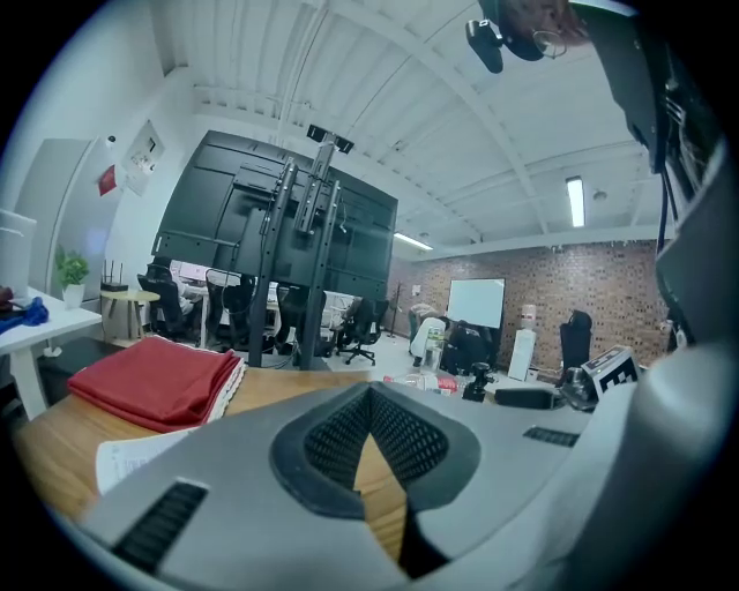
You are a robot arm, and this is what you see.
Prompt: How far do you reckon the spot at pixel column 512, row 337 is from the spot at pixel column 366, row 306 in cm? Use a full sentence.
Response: The segment joining the spot at pixel column 512, row 337 and the spot at pixel column 366, row 306 has a length of 309cm.

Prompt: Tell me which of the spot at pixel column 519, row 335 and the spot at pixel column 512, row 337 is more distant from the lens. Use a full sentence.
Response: Of the two, the spot at pixel column 519, row 335 and the spot at pixel column 512, row 337, the farther is the spot at pixel column 512, row 337.

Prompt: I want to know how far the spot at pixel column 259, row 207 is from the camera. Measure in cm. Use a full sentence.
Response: From the lens, the spot at pixel column 259, row 207 is about 68cm away.

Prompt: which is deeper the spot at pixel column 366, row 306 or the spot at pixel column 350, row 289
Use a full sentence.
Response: Of the spot at pixel column 366, row 306 and the spot at pixel column 350, row 289, the one with the larger depth is the spot at pixel column 366, row 306.

